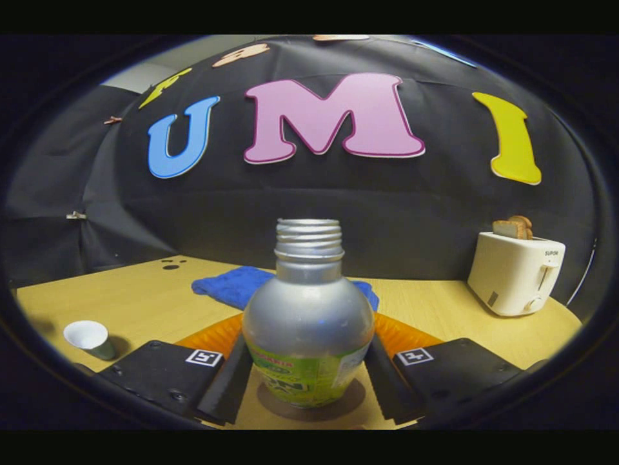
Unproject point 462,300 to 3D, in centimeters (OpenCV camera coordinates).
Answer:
(29.3, 13.6, 25.2)

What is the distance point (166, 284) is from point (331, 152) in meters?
0.46

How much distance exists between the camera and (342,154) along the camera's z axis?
33.3cm

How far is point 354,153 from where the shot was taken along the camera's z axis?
12.88 inches

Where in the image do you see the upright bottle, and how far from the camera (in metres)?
(306, 322), 0.073 metres

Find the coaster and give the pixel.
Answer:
(311,408)

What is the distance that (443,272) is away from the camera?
1.152 ft

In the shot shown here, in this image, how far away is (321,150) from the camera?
1.111ft

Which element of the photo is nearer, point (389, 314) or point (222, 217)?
point (389, 314)

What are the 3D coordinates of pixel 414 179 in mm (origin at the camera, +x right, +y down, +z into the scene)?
(197, -117, 313)

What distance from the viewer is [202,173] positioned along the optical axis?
1.353 ft

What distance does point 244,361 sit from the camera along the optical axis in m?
0.08

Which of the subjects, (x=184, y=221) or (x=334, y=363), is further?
(x=184, y=221)

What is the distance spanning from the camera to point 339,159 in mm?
339

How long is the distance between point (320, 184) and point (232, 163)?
0.21m

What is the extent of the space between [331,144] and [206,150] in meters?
0.30

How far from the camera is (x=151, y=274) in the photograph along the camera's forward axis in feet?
1.20

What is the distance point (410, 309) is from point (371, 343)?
0.22 meters

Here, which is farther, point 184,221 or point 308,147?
point 184,221
